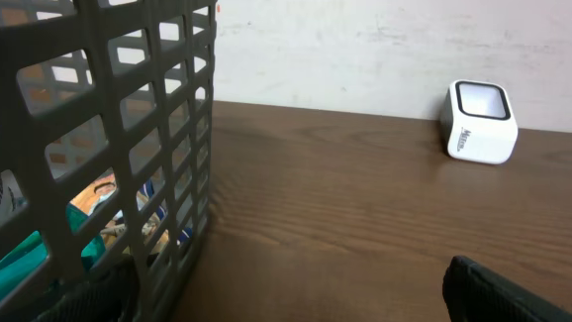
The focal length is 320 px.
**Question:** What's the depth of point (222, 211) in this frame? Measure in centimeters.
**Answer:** 35.8

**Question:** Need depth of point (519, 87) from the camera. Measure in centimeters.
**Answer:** 55.0

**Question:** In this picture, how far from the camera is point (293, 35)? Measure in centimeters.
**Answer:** 55.0

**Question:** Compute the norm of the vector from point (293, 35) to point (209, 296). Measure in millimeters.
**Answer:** 440

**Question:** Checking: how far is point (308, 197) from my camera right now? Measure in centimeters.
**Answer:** 38.7

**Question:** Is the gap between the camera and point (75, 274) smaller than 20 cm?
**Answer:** yes

